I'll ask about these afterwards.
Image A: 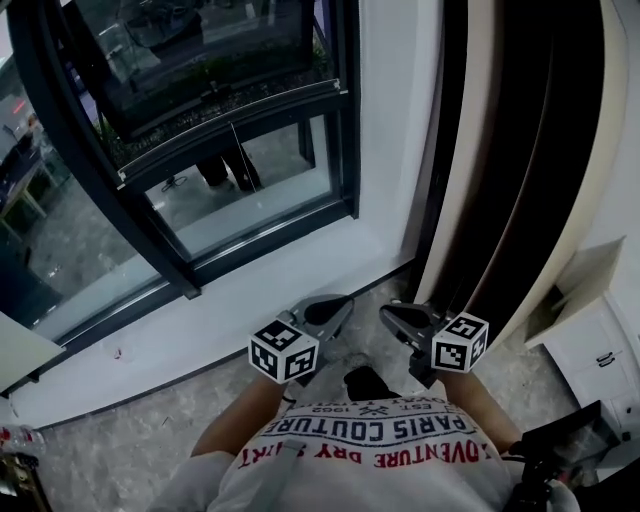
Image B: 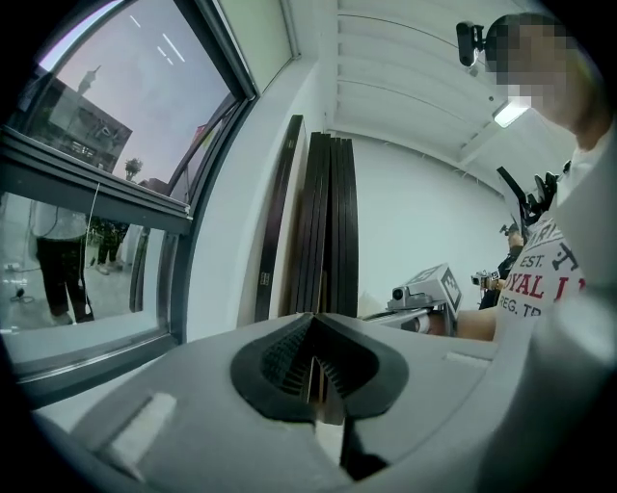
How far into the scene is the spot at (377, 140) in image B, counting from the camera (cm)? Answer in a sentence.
From where the picture was taken, the spot at (377, 140) in image B is about 158 cm away.
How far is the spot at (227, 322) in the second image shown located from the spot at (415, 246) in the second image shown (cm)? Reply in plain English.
Straight-line distance, the spot at (227, 322) in the second image shown to the spot at (415, 246) in the second image shown: 176 cm.
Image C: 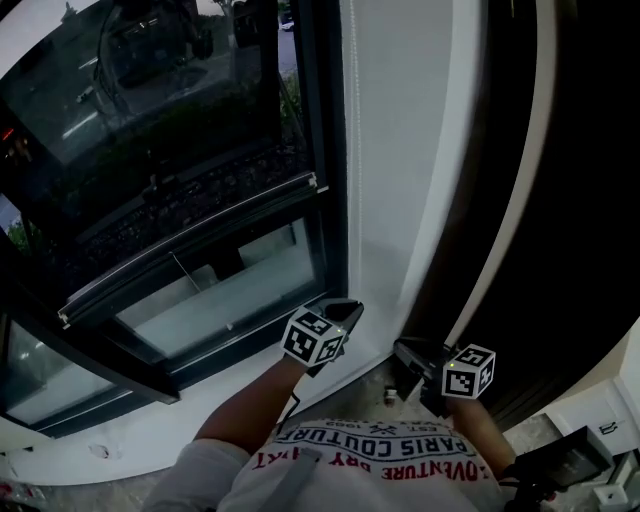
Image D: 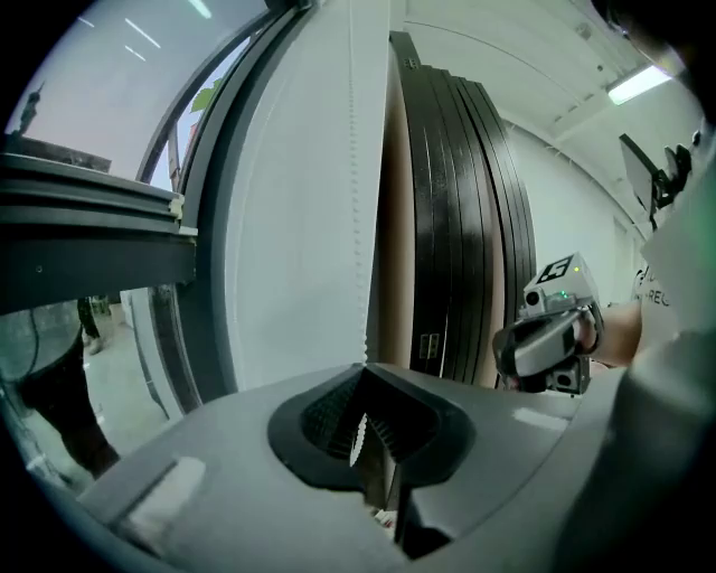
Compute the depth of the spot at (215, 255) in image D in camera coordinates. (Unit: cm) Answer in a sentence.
Seen from the camera, the spot at (215, 255) in image D lies at a depth of 22 cm.
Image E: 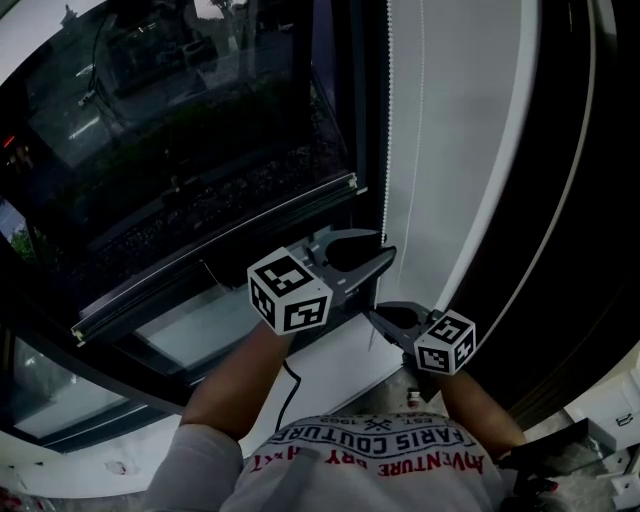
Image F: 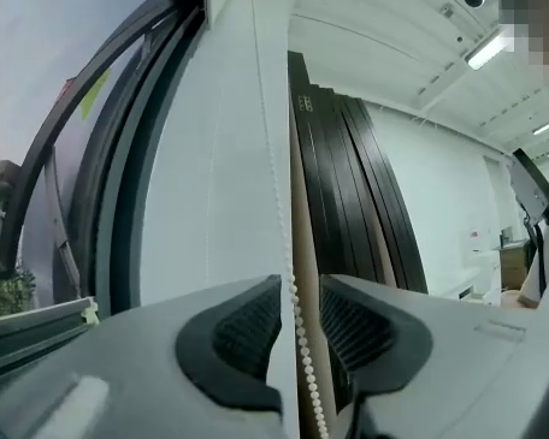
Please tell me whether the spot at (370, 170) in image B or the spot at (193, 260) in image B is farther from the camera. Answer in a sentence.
Out of the spot at (370, 170) in image B and the spot at (193, 260) in image B, the one further from the camera is the spot at (370, 170) in image B.
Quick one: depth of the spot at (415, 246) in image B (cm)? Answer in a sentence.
Relative to the camera, the spot at (415, 246) in image B sits at a depth of 139 cm.
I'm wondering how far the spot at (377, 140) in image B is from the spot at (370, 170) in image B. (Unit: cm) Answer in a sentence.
The straight-line distance between the spot at (370, 170) in image B and the spot at (377, 140) in image B is 55 cm.
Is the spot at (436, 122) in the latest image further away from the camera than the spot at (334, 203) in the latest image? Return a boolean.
True
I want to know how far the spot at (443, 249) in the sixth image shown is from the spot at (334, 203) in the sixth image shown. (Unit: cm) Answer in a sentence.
The straight-line distance between the spot at (443, 249) in the sixth image shown and the spot at (334, 203) in the sixth image shown is 197 cm.
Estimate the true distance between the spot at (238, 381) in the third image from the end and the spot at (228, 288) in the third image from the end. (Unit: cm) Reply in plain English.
Straight-line distance, the spot at (238, 381) in the third image from the end to the spot at (228, 288) in the third image from the end: 19 cm.
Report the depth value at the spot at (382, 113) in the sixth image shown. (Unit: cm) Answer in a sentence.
The spot at (382, 113) in the sixth image shown appears at a camera distance of 164 cm.
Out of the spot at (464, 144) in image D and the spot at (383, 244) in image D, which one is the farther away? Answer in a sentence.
In terms of distance to the camera, between the spot at (464, 144) in image D and the spot at (383, 244) in image D the larger belongs to the spot at (464, 144) in image D.
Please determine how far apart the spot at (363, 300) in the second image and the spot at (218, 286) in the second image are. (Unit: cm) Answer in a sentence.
The segment joining the spot at (363, 300) in the second image and the spot at (218, 286) in the second image has a length of 129 cm.
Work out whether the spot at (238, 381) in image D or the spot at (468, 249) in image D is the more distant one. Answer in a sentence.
Between the spot at (238, 381) in image D and the spot at (468, 249) in image D, the more distant from the lens is the spot at (468, 249) in image D.
